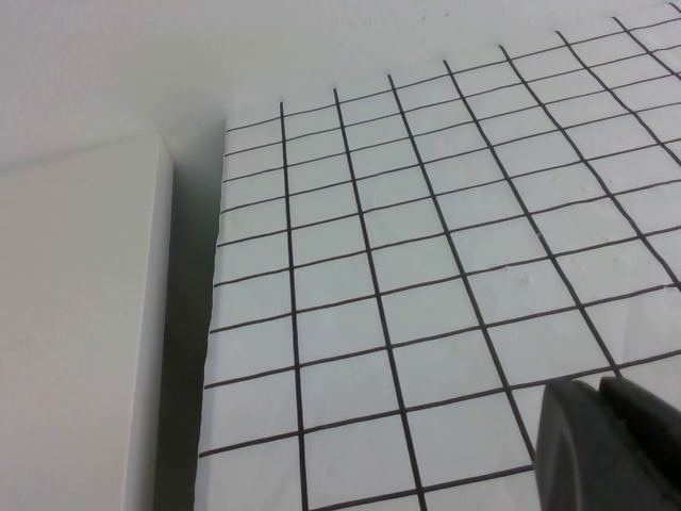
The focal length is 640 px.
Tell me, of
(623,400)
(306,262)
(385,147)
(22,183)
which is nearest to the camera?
(623,400)

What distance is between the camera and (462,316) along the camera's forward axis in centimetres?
35.2

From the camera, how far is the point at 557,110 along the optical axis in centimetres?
47.9

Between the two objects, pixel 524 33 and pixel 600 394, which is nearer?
pixel 600 394

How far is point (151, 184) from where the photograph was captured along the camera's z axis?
52.9 centimetres

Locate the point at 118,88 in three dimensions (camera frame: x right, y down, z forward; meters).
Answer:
(-0.185, -0.149, 0.550)

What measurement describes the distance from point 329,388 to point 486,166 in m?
0.204

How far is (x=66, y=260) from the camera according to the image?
47.7cm

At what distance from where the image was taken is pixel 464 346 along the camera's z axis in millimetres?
337

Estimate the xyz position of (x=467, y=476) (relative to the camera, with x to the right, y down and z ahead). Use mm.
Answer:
(58, 94, 284)

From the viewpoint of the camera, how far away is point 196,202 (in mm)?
633

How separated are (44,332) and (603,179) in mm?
372

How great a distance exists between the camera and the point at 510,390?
0.311 meters

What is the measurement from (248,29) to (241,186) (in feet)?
0.444

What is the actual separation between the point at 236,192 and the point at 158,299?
0.354ft

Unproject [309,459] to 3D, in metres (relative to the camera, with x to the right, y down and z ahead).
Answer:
(-0.013, 0.094, 0.309)

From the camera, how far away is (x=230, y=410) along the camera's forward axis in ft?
1.123

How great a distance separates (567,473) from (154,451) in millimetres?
306

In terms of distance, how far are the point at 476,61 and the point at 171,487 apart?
414mm

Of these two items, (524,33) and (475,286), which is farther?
(524,33)

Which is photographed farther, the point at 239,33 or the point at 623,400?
the point at 239,33

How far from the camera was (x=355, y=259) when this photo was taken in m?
0.407

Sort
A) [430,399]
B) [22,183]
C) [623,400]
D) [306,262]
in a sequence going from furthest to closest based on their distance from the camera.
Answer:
[22,183], [306,262], [430,399], [623,400]
